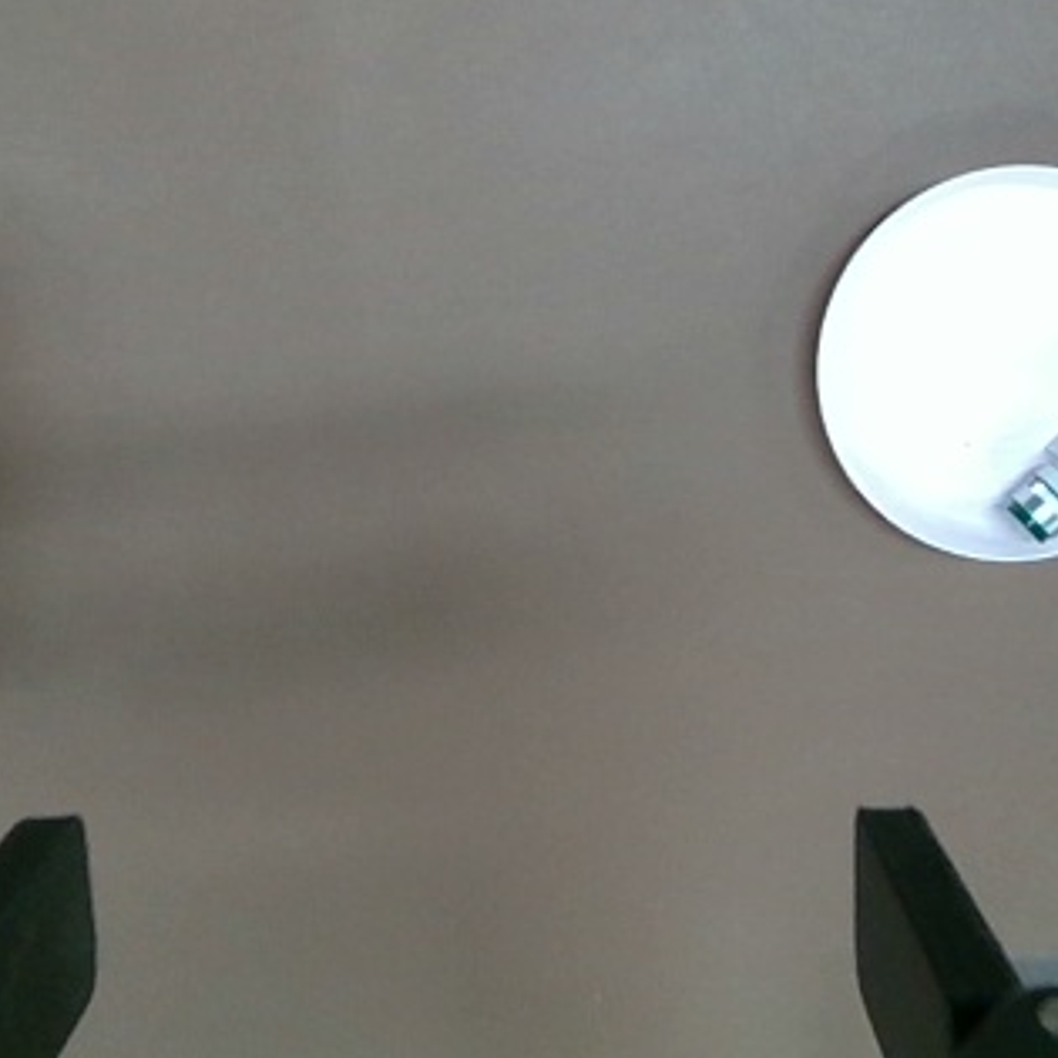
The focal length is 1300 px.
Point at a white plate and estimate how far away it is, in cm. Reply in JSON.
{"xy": [1026, 293], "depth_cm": 60.6}
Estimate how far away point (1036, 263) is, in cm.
60.4
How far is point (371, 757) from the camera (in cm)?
64.9
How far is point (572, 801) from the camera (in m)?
0.648
